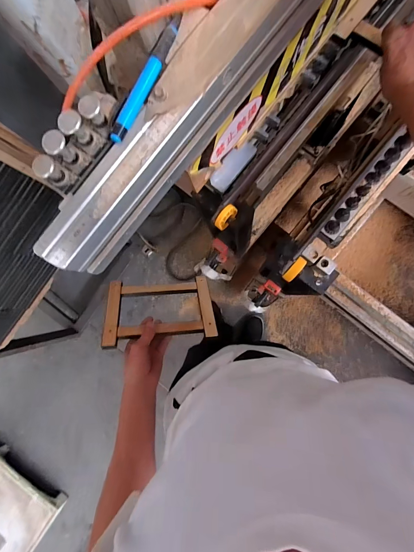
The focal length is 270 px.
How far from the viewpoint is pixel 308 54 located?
1.286ft

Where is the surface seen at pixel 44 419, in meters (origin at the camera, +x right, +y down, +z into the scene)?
(-1.061, 0.939, 1.794)

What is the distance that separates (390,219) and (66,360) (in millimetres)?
2076

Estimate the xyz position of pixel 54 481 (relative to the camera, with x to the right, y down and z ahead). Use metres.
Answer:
(-0.976, 1.313, 1.751)

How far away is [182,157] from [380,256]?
1.496 meters

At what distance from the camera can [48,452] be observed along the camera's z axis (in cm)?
176.3

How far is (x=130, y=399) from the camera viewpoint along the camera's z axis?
49.4 centimetres

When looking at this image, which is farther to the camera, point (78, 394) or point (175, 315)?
point (78, 394)

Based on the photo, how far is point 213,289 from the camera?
4.932 feet

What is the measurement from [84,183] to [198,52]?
0.155 meters

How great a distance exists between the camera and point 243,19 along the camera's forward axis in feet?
0.793

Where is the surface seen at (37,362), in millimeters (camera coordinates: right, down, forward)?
(-1097, 558, 1773)

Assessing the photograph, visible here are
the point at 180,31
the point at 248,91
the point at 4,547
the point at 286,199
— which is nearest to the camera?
the point at 180,31

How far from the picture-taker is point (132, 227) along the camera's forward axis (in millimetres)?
317

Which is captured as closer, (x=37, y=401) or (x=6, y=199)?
(x=6, y=199)

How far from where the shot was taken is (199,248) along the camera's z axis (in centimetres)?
152.6

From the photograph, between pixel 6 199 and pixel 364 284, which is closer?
pixel 6 199

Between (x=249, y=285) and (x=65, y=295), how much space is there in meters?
1.167

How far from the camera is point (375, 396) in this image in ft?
0.820

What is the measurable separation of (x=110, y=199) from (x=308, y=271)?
410mm

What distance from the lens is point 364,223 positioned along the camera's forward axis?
142.8 centimetres

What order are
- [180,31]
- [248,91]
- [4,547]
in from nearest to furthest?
1. [180,31]
2. [248,91]
3. [4,547]

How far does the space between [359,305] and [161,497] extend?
1.142 metres
